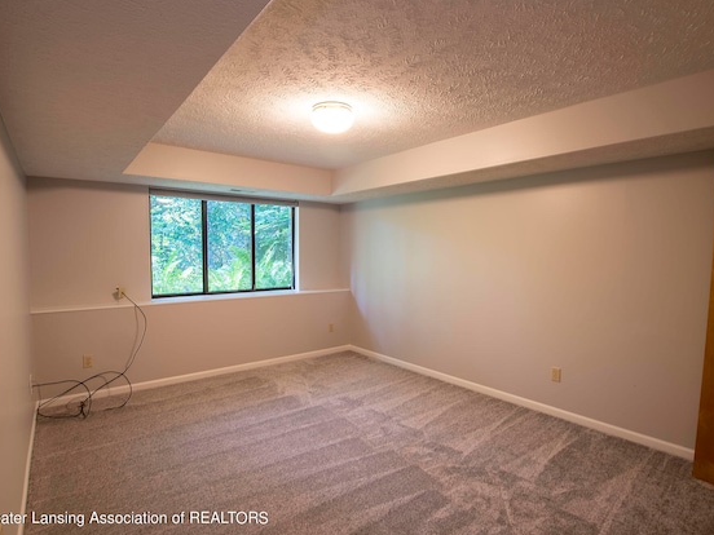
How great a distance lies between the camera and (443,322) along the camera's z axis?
4001 millimetres

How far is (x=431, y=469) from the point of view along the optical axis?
236 cm

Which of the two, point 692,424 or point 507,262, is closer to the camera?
point 692,424

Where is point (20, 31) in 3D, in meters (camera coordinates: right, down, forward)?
(-1.01, -0.71, 1.10)

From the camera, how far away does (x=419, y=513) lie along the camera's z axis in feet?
6.45

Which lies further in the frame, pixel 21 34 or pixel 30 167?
pixel 30 167

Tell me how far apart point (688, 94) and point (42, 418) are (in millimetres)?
4902

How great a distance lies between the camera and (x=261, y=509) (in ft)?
6.48

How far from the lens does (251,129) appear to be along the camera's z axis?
2.84 m

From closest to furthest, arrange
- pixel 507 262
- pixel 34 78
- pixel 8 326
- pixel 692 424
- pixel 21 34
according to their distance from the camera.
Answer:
1. pixel 21 34
2. pixel 34 78
3. pixel 8 326
4. pixel 692 424
5. pixel 507 262

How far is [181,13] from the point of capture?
0.99 metres

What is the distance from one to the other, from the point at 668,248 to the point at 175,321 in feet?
13.9

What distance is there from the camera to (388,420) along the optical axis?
304 cm

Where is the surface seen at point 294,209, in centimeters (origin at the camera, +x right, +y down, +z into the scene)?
(-84, -77, 495)

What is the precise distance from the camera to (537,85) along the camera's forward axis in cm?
211

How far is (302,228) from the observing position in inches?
194

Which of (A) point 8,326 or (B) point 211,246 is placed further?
(B) point 211,246

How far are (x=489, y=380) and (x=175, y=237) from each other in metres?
3.63

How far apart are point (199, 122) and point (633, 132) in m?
2.78

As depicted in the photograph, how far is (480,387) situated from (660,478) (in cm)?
151

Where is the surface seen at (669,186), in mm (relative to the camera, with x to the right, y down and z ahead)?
(2106, -546, 2577)

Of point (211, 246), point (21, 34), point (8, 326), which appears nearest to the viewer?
point (21, 34)

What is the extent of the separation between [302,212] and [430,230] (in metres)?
1.76
